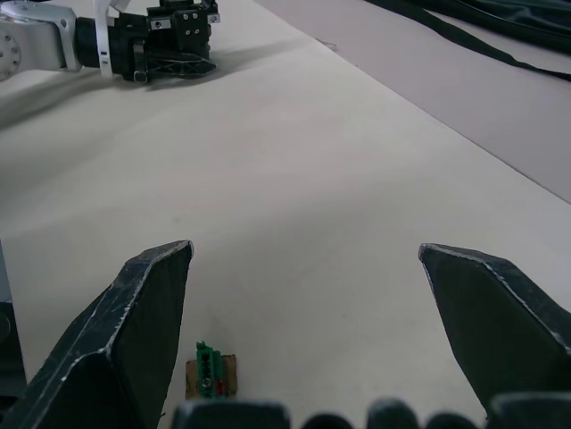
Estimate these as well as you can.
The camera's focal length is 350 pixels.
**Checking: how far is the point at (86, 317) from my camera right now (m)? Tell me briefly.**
Maybe 0.062m.

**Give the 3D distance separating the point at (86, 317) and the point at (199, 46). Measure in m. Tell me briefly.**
Close to 0.383m.

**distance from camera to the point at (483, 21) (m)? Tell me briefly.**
0.461m or so.

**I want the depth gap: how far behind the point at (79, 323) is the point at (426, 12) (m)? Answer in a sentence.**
Depth difference is 0.436m.

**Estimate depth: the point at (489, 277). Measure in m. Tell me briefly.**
Maybe 0.072m.

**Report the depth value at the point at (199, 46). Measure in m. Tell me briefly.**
0.384m.

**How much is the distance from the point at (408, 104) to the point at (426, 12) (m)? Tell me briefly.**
Approximately 0.232m.

